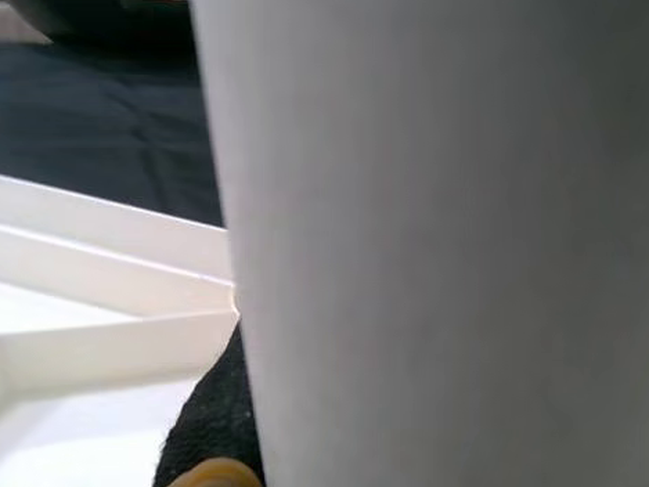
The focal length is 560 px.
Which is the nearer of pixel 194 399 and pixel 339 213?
pixel 339 213

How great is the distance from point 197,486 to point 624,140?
56 millimetres

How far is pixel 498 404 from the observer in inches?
2.14

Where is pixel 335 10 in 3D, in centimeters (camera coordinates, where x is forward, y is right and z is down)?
(4.5, 0.1, -1.9)

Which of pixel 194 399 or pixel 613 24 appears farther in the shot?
pixel 194 399

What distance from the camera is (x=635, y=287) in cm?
4.7

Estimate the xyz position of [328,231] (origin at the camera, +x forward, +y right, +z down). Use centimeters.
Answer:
(5.2, 0.0, -0.1)

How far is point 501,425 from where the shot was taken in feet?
0.182

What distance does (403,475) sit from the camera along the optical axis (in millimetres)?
61

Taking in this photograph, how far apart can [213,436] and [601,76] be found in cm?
5.7

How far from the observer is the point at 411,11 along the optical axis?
0.138 ft

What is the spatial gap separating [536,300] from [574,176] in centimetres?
1.2

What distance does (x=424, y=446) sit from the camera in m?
0.058

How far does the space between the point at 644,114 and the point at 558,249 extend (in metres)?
0.013

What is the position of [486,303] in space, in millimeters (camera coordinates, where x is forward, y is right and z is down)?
(50, 15, 5)

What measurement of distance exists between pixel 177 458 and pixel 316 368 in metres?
0.021

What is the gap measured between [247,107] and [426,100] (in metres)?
0.018

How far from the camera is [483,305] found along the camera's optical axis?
0.163ft

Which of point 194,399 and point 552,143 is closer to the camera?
point 552,143

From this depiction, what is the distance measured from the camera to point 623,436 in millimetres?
56

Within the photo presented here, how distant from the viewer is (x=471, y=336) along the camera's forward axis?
0.051 m
